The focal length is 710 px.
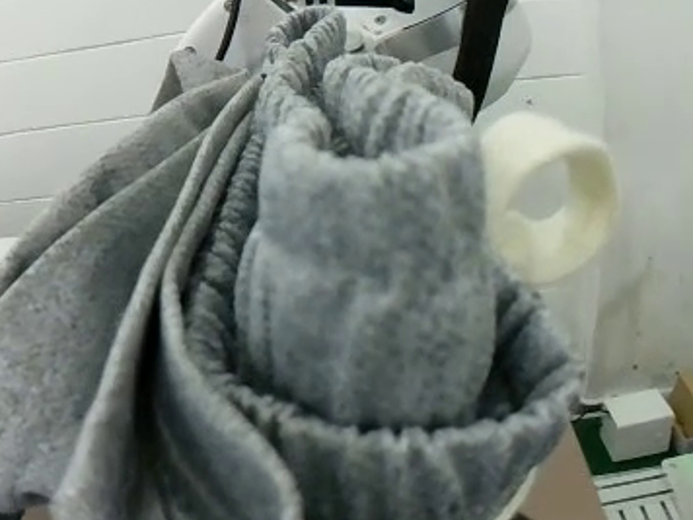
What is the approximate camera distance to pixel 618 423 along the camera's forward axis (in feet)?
5.067

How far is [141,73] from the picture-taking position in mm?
1570

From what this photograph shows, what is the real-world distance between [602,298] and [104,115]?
137.0cm

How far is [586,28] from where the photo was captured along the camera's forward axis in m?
1.546

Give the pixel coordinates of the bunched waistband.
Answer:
(351,244)

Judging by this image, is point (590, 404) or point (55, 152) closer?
point (55, 152)

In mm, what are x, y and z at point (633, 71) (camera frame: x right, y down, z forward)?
(709, -441, 1574)

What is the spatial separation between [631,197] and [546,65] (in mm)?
410

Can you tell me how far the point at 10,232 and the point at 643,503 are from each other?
1599 mm

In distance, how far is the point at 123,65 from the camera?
61.42 inches

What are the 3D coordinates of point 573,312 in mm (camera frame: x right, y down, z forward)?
(611, 145, 1824)

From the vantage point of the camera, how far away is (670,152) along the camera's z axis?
1656 millimetres

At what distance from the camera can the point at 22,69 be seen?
1547mm

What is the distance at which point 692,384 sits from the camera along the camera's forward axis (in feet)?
5.228

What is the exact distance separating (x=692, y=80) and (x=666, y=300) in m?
0.597

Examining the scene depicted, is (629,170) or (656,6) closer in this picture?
(656,6)

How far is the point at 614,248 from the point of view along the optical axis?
5.758 feet
